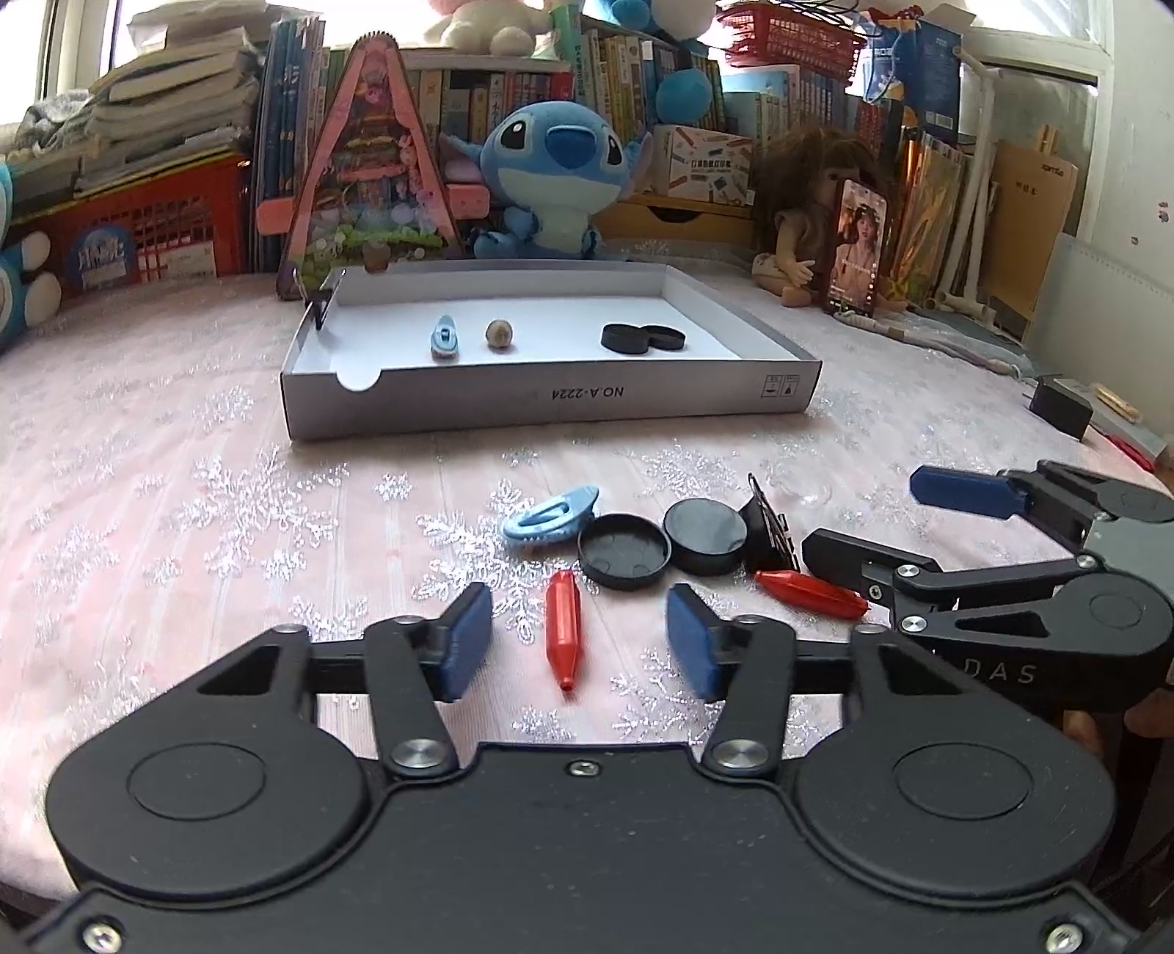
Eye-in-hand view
estimated width of the black round lid at (x=625, y=551):
1.3 inches
the black round lid at (x=625, y=551) camera range:
7.7 inches
deeper of the light blue clip at (x=556, y=521) and the red crate at (x=772, y=34):
the red crate
distance camera to the shallow grey cardboard box at (x=760, y=382):
11.9 inches
